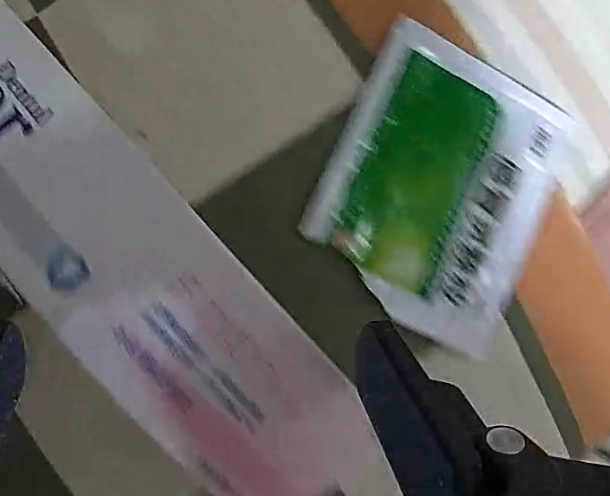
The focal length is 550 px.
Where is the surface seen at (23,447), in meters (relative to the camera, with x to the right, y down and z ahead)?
(-0.082, 0.063, 0.143)

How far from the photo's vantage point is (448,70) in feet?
0.51

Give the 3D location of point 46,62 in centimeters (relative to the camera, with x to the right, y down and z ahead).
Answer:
(-7.4, -5.3, 13.9)

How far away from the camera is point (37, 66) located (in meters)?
0.14

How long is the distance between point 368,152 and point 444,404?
0.08 metres

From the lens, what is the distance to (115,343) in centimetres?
14.6

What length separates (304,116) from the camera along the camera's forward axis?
15.0cm

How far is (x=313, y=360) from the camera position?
0.508ft

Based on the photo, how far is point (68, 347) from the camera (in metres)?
0.14

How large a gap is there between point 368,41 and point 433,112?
2.8cm

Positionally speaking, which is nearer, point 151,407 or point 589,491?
point 589,491

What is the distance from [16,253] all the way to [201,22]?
8.5 cm

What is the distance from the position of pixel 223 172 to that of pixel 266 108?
0.071 feet

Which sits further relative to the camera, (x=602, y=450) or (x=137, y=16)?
(x=602, y=450)

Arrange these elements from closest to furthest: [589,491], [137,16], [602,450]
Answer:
[589,491] < [137,16] < [602,450]

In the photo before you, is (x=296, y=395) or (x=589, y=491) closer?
(x=589, y=491)

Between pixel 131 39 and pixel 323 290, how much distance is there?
9.0 cm

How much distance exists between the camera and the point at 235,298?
15.1 cm

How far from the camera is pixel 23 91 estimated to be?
0.14 m

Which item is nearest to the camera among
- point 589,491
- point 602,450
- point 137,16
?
point 589,491

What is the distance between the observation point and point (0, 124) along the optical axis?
137mm

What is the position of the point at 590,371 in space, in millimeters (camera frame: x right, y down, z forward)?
(102, 45, 171)
